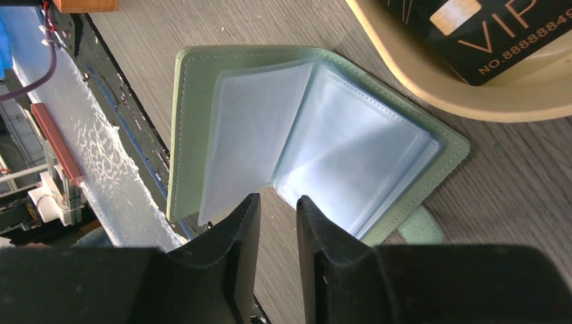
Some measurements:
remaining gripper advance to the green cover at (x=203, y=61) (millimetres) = 13
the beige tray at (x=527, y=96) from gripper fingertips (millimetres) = 106
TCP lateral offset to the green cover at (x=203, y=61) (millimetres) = 25 left
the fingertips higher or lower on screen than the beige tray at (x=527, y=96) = lower
